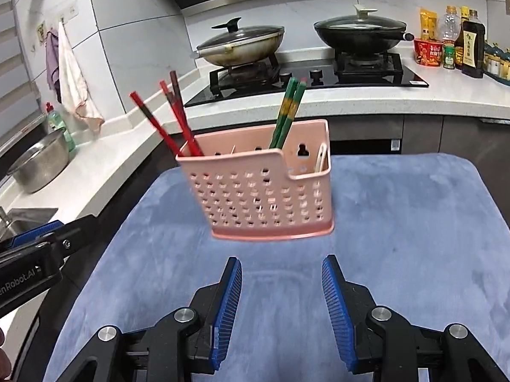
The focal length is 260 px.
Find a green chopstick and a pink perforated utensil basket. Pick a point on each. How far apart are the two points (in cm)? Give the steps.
Green chopstick: at (292, 83), depth ~ 23.3 cm
Pink perforated utensil basket: at (255, 193), depth ~ 32.9 cm
Offset in the image plane ~ 11.1 cm
Depth offset = 32.9 - 23.3 = 9.6 cm
Straight-line distance = sqrt(offset in the image plane**2 + depth offset**2) = sqrt(11.1**2 + 9.6**2) = 14.7 cm
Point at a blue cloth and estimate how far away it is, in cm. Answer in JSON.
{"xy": [420, 233], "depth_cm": 33.8}
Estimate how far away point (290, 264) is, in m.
0.342
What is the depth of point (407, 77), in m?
0.698
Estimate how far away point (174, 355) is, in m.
0.061
